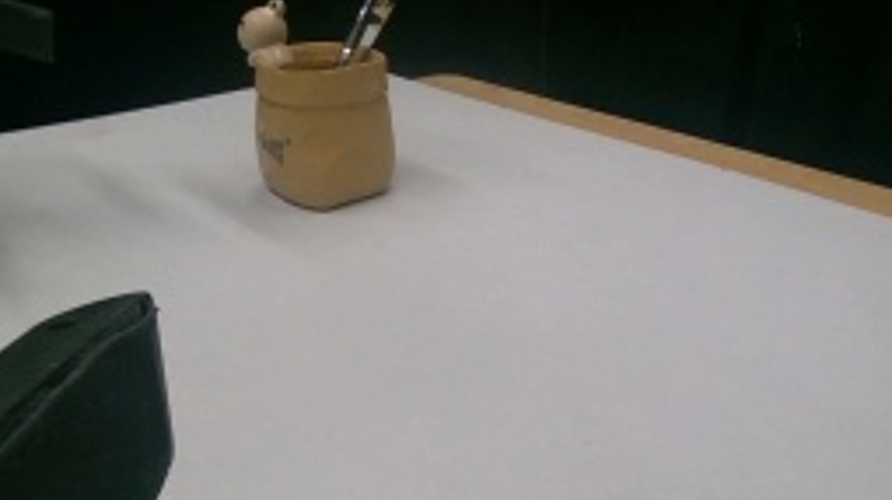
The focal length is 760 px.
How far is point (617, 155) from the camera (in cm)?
50.2
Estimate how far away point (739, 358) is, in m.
0.29
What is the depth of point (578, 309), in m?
0.33
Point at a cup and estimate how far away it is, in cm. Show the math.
Location: (327, 145)
Edge pixels: (257, 125), (390, 125)
Span in pixels = 390 − 257 = 133 px
True span ≈ 7.3 cm
Depth = focal length × true span / span in pixels = 760 × 7.3 / 133 = 41.7 cm
